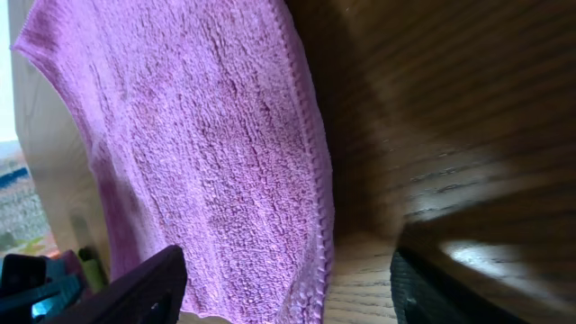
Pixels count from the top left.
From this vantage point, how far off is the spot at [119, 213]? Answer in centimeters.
Approximately 27.2 centimeters.
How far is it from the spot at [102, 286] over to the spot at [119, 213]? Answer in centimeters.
Approximately 26.1 centimeters.
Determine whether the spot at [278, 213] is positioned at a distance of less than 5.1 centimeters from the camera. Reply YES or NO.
NO.
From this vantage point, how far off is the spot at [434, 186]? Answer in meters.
Approximately 0.083 meters.
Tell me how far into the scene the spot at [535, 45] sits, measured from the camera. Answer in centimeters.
Approximately 6.2 centimeters.
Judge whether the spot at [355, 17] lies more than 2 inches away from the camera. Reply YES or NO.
YES.
